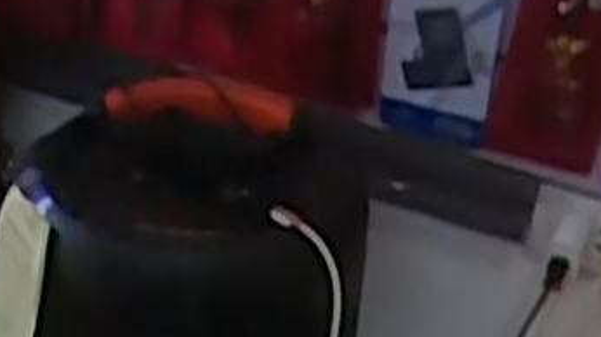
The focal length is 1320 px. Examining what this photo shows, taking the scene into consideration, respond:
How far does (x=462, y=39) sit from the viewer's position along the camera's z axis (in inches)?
43.00

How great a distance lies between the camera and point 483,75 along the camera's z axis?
3.534 feet

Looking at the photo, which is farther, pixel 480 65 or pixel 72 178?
pixel 480 65

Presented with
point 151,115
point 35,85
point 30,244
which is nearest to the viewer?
point 30,244

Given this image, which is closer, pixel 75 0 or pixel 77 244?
pixel 77 244

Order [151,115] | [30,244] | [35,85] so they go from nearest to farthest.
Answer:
[30,244]
[151,115]
[35,85]

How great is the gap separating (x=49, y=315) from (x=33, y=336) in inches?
0.70

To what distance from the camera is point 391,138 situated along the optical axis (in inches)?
43.05

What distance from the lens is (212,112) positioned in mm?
1062

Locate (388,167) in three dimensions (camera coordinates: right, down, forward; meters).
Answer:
(0.073, -0.001, 1.110)

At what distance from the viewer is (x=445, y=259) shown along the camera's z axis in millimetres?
1135

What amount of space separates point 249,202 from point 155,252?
0.772ft

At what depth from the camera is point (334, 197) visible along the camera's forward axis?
1.113 m

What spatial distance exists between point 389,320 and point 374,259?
0.181 ft

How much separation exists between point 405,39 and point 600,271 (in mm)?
252

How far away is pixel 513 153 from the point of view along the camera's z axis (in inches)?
43.39

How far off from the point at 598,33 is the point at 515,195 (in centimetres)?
17.0

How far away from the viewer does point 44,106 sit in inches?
45.55

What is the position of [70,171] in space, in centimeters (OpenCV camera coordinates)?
(-16.3, 0.2, 92.7)

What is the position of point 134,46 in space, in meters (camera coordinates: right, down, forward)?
(-0.146, -0.108, 1.149)

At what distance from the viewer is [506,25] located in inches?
43.72

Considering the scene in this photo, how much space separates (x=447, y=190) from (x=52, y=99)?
0.355m

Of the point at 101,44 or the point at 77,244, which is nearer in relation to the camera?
the point at 77,244
